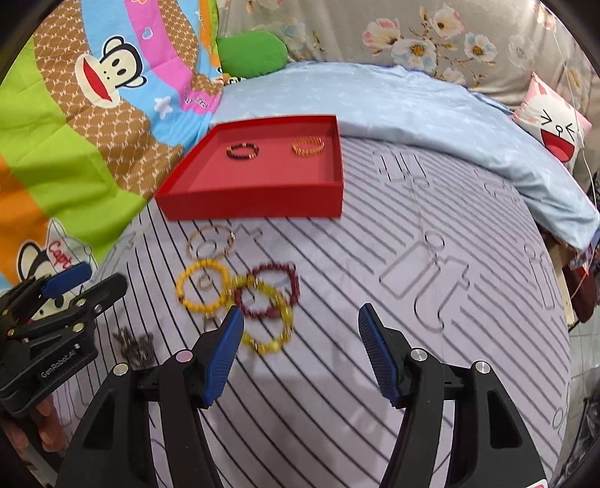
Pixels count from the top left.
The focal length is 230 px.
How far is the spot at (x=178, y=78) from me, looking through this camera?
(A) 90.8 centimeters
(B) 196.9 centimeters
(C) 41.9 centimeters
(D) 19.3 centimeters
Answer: C
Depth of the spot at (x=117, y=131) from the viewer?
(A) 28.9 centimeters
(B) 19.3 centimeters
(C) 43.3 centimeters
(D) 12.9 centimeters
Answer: A
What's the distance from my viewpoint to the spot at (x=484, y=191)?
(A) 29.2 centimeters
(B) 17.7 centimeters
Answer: A
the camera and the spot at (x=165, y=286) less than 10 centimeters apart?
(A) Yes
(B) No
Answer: B
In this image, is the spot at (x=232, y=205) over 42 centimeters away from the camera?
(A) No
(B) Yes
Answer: A
